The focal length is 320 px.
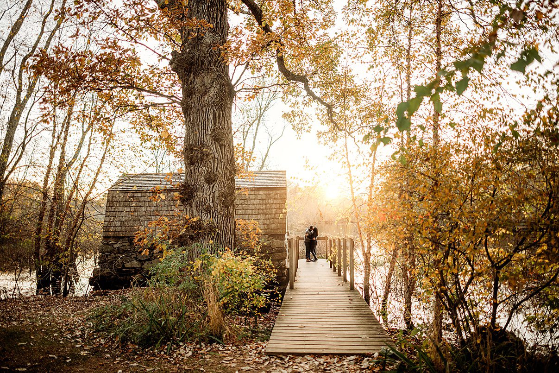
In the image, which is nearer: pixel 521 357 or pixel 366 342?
pixel 521 357

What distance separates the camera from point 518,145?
3.54 m

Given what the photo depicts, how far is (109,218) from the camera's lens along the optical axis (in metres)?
13.5

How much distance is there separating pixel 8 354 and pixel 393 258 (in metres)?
7.24

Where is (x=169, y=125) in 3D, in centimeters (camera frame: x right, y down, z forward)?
(-305, -170, 877)

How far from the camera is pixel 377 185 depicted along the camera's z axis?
6043mm

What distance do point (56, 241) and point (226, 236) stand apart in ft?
30.1

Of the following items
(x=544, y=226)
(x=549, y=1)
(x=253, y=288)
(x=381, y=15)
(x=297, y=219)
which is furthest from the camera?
(x=297, y=219)

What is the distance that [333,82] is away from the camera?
8.79 meters

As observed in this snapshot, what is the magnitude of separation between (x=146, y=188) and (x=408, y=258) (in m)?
11.4

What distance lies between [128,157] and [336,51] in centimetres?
946

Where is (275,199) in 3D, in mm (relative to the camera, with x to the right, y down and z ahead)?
(-154, 521, 13133)

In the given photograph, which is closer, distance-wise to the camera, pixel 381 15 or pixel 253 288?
pixel 253 288

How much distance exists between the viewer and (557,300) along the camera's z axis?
3.35 metres

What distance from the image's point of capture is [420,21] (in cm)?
860

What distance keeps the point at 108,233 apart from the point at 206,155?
9.47m

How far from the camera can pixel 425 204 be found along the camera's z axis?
13.3 feet

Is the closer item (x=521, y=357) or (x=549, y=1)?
(x=549, y=1)

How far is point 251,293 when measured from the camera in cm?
581

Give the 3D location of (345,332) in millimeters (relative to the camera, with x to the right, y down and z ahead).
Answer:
(1171, 2598, 5617)

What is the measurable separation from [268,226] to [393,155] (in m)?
10.2

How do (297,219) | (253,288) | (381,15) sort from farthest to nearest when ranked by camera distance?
(297,219) > (381,15) > (253,288)

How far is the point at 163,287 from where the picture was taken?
5305mm
